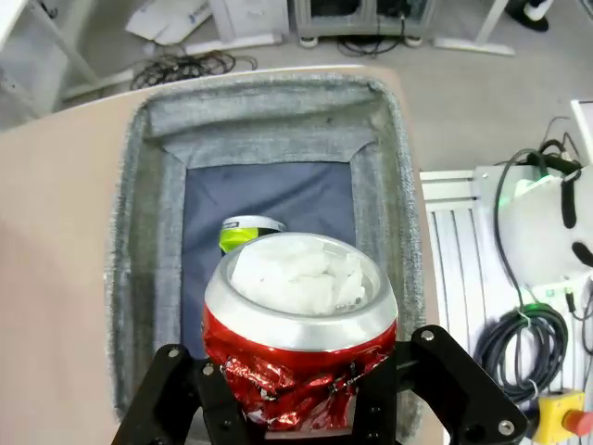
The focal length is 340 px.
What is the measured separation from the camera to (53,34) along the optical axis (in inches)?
35.04

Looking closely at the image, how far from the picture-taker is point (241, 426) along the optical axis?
82mm

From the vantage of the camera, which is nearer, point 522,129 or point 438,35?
point 522,129

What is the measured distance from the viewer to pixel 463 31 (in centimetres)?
138.0

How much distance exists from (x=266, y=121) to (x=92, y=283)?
0.779ft

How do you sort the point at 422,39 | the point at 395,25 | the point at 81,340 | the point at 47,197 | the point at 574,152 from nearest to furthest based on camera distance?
the point at 81,340 → the point at 47,197 → the point at 574,152 → the point at 395,25 → the point at 422,39

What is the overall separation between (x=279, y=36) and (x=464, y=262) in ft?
4.210

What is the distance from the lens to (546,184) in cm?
34.1

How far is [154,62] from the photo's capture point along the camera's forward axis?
1.318m

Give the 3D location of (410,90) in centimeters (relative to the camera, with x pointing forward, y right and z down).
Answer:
(128.6, 47.6, -57.9)

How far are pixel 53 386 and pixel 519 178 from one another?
68.6 cm

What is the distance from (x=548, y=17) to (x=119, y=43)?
2.607 metres

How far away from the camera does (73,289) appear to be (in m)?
0.296

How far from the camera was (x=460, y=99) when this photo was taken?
128.1cm

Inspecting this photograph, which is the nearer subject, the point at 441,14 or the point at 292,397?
the point at 292,397

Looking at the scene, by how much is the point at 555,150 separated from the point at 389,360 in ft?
1.864

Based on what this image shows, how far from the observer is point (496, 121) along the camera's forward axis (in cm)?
125.9

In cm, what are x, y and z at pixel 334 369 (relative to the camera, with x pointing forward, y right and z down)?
(9.6, 1.1, 4.3)

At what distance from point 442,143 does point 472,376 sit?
131.6 cm

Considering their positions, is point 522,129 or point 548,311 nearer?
point 548,311

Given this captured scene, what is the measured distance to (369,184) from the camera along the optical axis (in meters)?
0.303

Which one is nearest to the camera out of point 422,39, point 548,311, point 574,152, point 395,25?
point 548,311

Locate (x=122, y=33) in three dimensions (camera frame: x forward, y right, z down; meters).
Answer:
(1.369, -0.903, -1.002)
